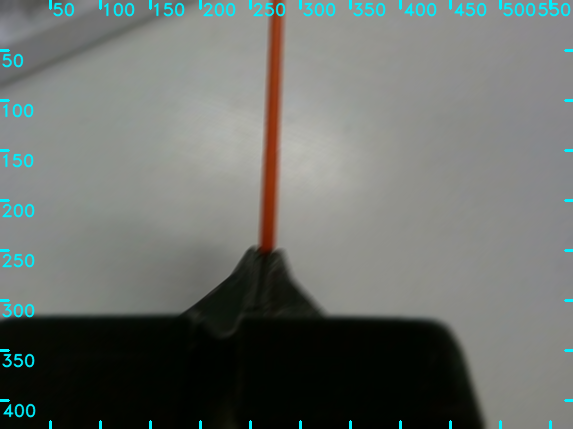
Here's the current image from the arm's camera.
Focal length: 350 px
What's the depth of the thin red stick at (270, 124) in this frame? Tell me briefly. Somewhere near 26.3 cm.
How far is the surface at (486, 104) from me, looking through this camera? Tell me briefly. It's 28.4 cm away.
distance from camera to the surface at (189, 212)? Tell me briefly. 26.1 cm.
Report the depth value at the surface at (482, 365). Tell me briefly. It's about 29.3 cm away.
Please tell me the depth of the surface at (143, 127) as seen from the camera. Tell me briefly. Looks like 25.4 cm.
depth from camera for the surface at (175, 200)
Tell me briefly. 25.9 cm or so.
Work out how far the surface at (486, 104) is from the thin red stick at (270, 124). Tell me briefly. Straight line: 17.8 cm.
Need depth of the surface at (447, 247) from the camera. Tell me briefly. The camera is 28.5 cm from the surface at (447, 247).
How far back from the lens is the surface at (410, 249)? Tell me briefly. Around 28.2 cm.
